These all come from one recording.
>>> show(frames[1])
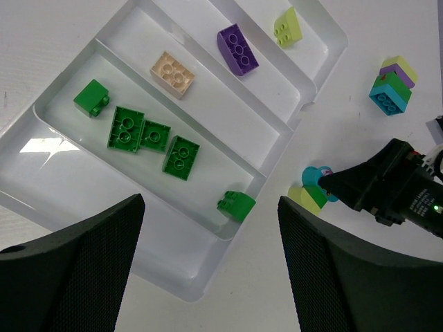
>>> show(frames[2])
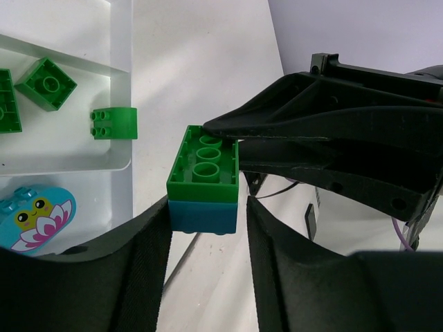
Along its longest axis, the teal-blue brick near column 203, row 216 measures 3 cm.
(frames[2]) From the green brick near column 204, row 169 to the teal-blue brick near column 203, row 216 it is 2 cm.
